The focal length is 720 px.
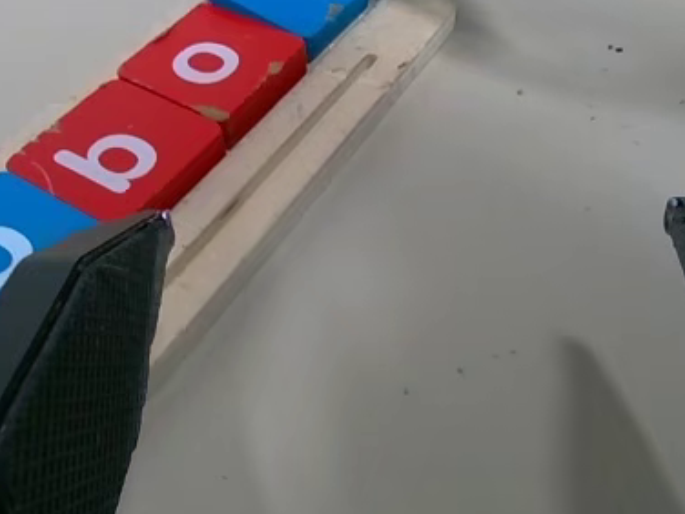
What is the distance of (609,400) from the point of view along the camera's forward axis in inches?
4.74

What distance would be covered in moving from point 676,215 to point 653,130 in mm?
69

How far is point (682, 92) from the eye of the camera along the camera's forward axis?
16.7 centimetres

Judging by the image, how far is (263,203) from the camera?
146mm

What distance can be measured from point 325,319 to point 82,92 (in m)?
0.085

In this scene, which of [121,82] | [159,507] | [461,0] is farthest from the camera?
[461,0]

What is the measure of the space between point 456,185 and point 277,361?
5.4 cm

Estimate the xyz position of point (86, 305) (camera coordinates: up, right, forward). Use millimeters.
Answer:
(-5, -27, 76)

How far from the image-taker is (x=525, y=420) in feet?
0.390

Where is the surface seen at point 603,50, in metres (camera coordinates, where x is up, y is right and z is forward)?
(0.053, 0.067, 0.177)

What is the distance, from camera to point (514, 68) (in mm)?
174

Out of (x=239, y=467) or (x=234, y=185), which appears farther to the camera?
(x=234, y=185)

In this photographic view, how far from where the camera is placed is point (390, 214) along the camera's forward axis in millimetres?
146

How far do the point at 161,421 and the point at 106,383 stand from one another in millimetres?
41

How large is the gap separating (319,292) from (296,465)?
3.3 cm

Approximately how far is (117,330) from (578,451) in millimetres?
74

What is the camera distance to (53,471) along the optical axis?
0.225ft

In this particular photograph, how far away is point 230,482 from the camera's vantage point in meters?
0.114

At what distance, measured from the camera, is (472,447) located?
0.116 m

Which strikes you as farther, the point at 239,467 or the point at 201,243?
the point at 201,243

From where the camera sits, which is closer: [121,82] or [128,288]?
[128,288]

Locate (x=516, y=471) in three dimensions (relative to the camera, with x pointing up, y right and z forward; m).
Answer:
(-0.033, 0.027, 0.114)

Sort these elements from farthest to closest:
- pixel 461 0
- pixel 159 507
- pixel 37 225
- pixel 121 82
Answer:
1. pixel 461 0
2. pixel 121 82
3. pixel 37 225
4. pixel 159 507
